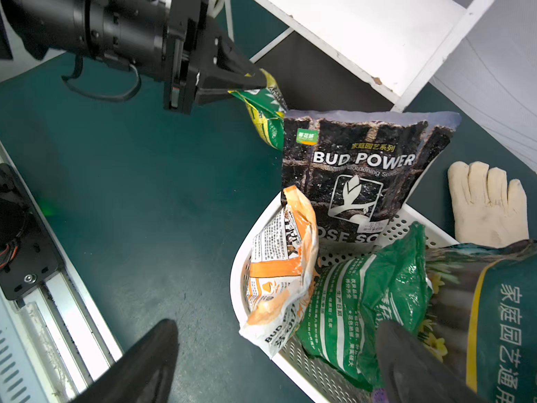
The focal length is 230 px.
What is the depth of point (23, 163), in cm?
38.7
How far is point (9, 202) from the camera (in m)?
0.327
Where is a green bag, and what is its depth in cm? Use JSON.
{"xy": [375, 288], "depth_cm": 20.9}
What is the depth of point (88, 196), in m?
0.378
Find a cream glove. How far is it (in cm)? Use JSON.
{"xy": [488, 204], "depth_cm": 41.8}
